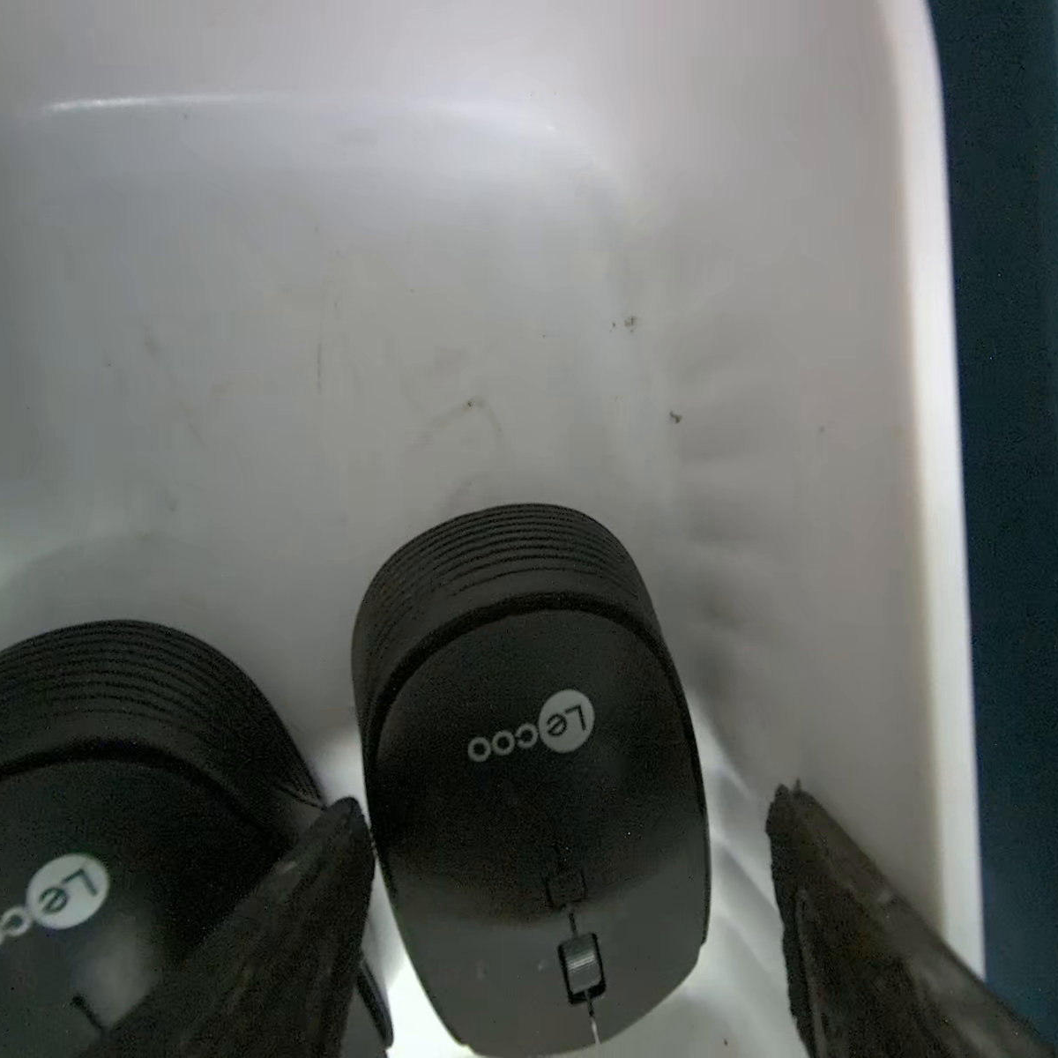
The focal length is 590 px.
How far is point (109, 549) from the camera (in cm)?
10.7
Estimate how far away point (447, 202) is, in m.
0.115
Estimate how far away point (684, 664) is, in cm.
12.7
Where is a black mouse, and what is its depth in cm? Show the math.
Pixel: (530, 747)
Edges: (370, 817), (694, 741)
Size in pixels = √((694 - 370)² + (817 - 741)²) = 333 px
True size ≈ 5.4 cm
Distance from the camera = focal length · true size / size in pixels = 590 · 5.4 / 333 = 9.6 cm
